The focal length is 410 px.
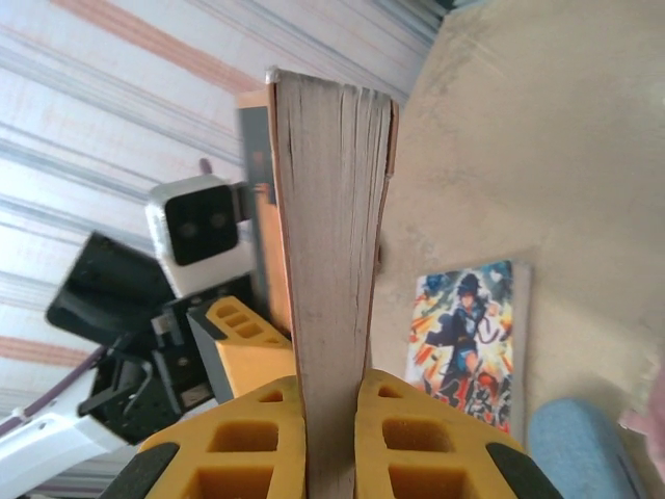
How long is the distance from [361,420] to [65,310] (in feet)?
0.815

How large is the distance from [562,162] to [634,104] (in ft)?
0.230

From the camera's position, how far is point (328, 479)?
79 mm

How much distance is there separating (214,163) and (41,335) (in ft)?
1.296

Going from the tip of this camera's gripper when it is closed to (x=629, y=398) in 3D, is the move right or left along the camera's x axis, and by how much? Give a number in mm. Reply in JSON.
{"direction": "right", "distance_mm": 205}

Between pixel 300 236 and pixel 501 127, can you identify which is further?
pixel 501 127

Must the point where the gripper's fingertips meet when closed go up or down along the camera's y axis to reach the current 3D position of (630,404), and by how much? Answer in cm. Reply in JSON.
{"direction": "down", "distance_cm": 7.3}

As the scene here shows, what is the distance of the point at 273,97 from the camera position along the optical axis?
0.193 ft

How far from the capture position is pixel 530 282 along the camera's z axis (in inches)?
14.82

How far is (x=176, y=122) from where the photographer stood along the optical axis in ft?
2.019

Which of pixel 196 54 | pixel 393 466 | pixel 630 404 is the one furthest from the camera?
pixel 196 54

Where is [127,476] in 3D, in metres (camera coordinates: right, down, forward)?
(-0.029, 0.032, 0.056)

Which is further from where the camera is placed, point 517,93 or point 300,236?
point 517,93

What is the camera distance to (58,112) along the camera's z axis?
1.860 feet

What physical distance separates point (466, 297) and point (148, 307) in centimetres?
30.0

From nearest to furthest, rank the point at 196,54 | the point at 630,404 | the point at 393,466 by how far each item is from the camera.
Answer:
the point at 393,466 < the point at 630,404 < the point at 196,54

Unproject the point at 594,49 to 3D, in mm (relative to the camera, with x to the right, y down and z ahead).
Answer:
(254, -194, 391)

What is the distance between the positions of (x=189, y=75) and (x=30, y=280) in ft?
1.305

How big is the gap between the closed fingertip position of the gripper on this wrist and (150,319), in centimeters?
21.6

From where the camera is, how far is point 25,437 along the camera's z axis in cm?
31.1

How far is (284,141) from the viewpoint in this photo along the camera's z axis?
6.1cm

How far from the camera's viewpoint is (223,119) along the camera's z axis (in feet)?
2.095

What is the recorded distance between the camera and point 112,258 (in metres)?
0.262

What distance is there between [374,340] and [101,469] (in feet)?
1.620

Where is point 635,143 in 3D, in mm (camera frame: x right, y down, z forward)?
(248, -86, 331)

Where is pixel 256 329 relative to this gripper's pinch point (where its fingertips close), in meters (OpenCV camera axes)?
(-0.036, 0.001, 0.089)

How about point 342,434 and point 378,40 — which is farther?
point 378,40
